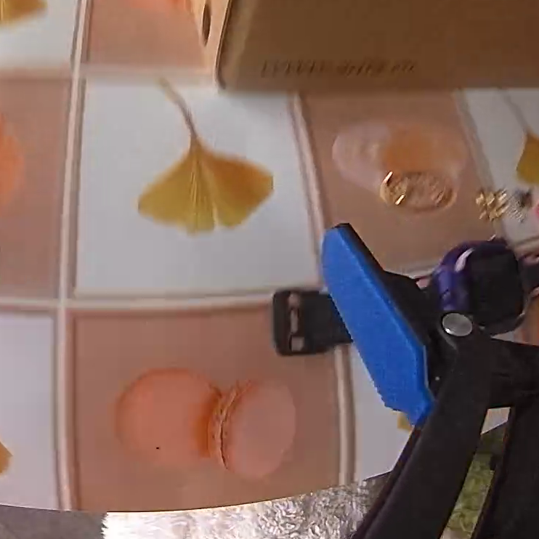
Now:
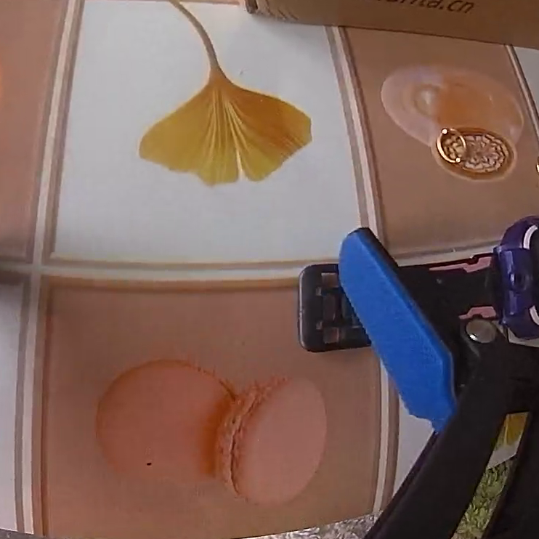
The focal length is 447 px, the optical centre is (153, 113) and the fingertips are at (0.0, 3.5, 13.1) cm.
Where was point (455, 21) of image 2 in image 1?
[402, 78]
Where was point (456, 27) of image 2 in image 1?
[404, 82]
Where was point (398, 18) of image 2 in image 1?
[349, 82]
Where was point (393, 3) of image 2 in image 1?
[342, 73]
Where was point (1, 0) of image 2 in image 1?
[16, 84]
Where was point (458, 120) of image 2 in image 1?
[401, 166]
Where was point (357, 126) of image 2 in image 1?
[311, 179]
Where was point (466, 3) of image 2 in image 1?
[409, 64]
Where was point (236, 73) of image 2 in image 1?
[211, 141]
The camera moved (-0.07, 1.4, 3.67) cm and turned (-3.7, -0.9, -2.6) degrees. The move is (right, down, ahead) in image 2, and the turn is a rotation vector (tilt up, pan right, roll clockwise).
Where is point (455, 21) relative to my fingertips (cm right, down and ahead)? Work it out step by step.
In image 1: (402, 78)
Lens distortion: too large to triangulate
Estimated depth ≈ 14.9 cm
Right of the camera ≈ 12.2 cm
Down from the camera ≈ -3.7 cm
Offset = (right, down, depth) − fingertips = (12.2, -3.7, 14.9) − (0.0, 3.5, 13.1) = (12.2, -7.2, 1.8) cm
Would closing now pinch that exact spot? no
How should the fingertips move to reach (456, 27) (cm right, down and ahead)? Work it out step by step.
In image 1: (404, 82)
Lens distortion: too large to triangulate
Estimated depth ≈ 15.3 cm
Right of the camera ≈ 12.6 cm
Down from the camera ≈ -3.6 cm
Offset = (right, down, depth) − fingertips = (12.6, -3.6, 15.3) − (0.0, 3.5, 13.1) = (12.6, -7.1, 2.2) cm
Would closing now pinch that exact spot? no
